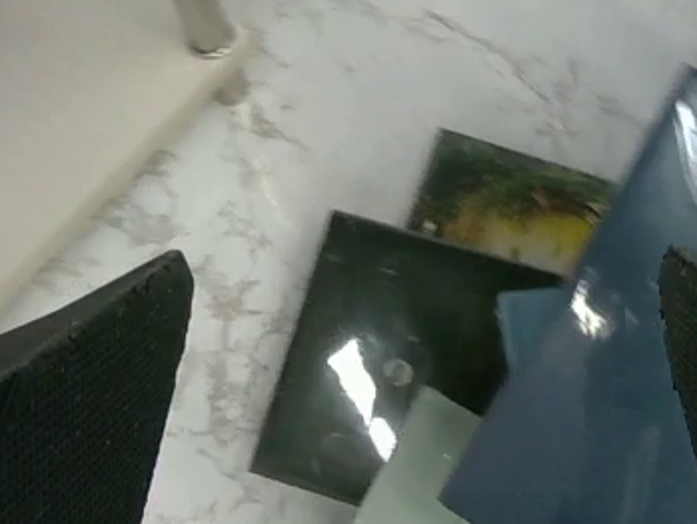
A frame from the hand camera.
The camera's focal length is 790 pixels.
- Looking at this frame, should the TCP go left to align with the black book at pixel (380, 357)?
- yes
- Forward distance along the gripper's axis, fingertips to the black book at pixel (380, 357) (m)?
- approx. 0.117 meters
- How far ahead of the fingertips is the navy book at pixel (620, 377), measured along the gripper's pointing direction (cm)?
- approx. 5.8 centimeters
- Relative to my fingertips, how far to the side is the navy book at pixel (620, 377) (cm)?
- right: 8.0 centimeters
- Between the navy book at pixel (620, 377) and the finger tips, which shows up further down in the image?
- the navy book at pixel (620, 377)
